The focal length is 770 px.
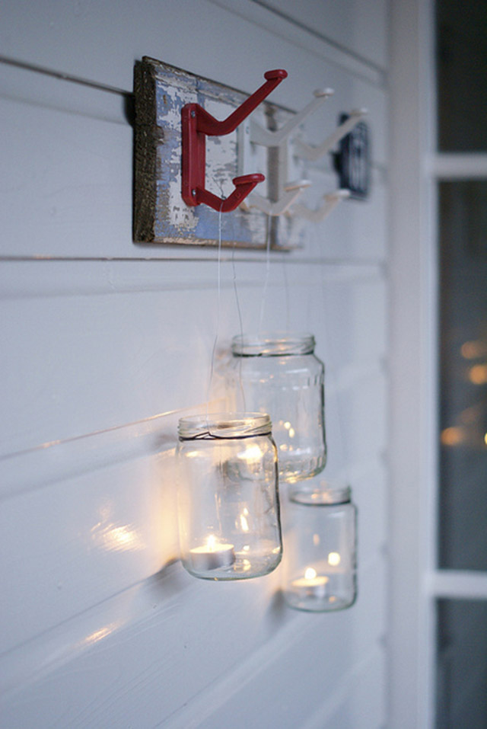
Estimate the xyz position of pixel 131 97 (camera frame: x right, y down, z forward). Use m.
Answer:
(-0.12, -0.28, 0.81)

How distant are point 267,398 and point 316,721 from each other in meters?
0.65

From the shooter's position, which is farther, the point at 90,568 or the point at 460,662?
the point at 460,662

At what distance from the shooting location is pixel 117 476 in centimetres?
82

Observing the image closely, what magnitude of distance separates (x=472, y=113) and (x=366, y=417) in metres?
0.71

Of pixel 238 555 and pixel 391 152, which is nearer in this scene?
pixel 238 555

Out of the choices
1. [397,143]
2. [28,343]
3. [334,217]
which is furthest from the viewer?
[397,143]

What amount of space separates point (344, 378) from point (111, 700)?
775mm

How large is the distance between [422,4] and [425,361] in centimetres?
76

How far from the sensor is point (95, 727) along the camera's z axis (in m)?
0.79

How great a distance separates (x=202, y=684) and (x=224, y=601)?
105 millimetres

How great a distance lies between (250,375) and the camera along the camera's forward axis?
0.99 metres

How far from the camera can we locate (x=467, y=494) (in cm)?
173

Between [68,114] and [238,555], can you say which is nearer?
[68,114]

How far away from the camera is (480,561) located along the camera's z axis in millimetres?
1741

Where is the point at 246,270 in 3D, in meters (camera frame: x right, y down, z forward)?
(0.00, -0.13, 1.07)

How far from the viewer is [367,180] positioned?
1479mm

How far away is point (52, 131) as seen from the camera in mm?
708

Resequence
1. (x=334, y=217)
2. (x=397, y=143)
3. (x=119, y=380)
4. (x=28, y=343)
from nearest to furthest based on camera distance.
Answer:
(x=28, y=343), (x=119, y=380), (x=334, y=217), (x=397, y=143)

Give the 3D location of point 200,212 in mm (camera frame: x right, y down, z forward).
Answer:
(-50, -178, 905)

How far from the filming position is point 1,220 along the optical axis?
660 mm

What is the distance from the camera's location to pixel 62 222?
2.38ft

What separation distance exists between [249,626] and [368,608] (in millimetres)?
548
